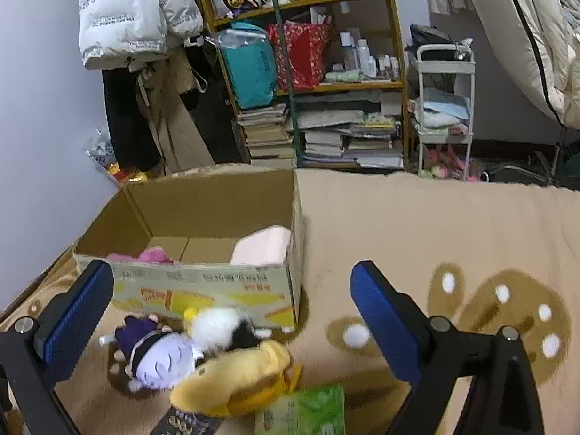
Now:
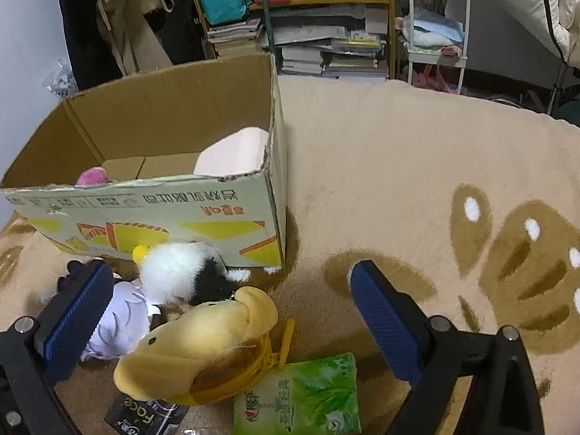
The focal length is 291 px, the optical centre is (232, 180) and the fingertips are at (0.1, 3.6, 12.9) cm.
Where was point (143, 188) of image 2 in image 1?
[203, 270]
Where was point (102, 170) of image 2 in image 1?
[162, 250]
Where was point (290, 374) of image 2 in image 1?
[296, 397]
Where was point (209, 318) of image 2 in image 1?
[242, 356]
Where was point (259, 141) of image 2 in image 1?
[283, 239]
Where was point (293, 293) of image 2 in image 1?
[302, 346]
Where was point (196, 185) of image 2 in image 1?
[241, 271]
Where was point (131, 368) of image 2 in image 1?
[185, 387]
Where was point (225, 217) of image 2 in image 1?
[257, 291]
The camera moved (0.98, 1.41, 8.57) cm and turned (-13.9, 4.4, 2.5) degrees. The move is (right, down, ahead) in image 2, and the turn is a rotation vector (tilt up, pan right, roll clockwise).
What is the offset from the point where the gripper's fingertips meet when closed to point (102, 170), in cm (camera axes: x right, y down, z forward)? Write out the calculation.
In image 1: (162, 250)
Lens distortion: too large to triangulate
Depth by eye ≈ 23.1 cm
Right of the camera ≈ -11.1 cm
Down from the camera ≈ -0.8 cm
From the fingertips = (right, down, depth) - fingertips = (-11.1, -0.8, 23.1) - (0.1, 3.6, 12.9) = (-11.2, -4.4, 10.2) cm
Between the fingers? no
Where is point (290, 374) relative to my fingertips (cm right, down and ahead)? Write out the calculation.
In image 1: (296, 397)
Lens distortion: too large to triangulate
Depth by eye ≈ 13.7 cm
Right of the camera ≈ 3.3 cm
Down from the camera ≈ 11.1 cm
From the fingertips = (right, down, depth) - fingertips = (3.3, 11.1, 13.7) - (0.1, 3.6, 12.9) = (3.2, 7.5, 0.8) cm
Between the fingers? no
